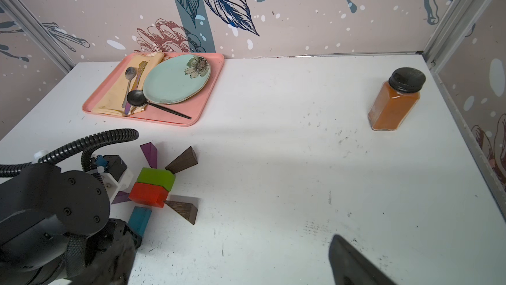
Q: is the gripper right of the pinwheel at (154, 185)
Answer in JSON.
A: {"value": true}
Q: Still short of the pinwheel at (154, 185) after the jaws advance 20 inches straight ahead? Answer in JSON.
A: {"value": false}
